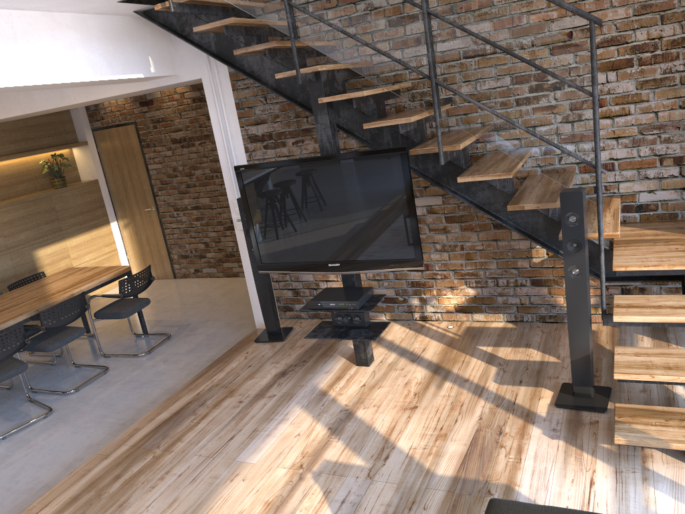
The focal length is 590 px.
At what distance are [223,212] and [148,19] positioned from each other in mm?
3336

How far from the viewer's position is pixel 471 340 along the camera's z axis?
4.31 m

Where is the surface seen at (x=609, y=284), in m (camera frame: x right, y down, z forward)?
(1.85, 0.12, 4.12)

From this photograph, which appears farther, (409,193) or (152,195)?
(152,195)

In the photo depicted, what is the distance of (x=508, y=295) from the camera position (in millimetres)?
4438

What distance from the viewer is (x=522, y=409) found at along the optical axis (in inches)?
132

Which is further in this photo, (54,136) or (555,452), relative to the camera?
(54,136)

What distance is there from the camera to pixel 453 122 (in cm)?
323

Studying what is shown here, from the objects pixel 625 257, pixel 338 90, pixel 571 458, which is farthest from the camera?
pixel 338 90

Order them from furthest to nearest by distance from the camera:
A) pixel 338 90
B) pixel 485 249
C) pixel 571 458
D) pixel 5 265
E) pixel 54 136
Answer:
pixel 54 136 > pixel 5 265 > pixel 485 249 > pixel 338 90 > pixel 571 458

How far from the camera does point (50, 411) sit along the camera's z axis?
473 centimetres

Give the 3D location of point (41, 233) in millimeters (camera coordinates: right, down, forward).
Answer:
(-3641, -390, 7182)

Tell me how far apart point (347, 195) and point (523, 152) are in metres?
1.07

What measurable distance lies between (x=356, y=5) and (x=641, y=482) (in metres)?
2.77

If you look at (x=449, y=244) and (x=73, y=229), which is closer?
(x=449, y=244)

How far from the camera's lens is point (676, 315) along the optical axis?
9.59 ft

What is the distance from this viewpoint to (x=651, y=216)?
3.87 metres

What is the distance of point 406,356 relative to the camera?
4239 millimetres

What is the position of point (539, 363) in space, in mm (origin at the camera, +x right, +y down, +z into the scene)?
(1273, 626, 3832)

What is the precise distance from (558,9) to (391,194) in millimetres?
1590

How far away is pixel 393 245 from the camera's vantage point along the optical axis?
364 centimetres

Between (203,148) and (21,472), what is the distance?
172 inches

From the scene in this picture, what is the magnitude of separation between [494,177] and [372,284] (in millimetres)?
1803
